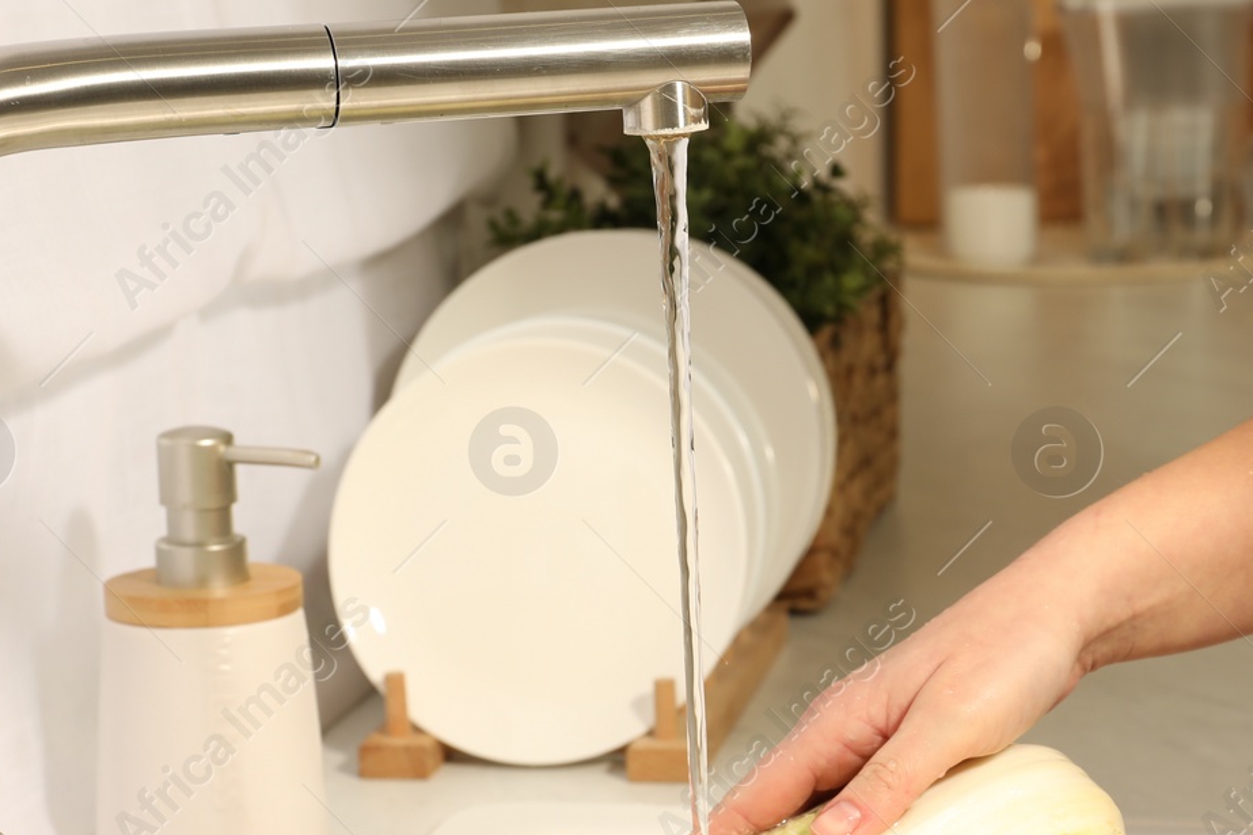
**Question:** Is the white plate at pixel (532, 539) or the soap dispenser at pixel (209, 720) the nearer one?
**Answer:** The soap dispenser.

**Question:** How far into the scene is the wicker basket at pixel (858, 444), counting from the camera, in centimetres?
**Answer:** Around 150 cm.

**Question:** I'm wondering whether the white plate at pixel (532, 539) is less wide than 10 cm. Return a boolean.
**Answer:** False

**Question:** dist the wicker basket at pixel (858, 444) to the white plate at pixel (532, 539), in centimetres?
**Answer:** Around 34 cm.

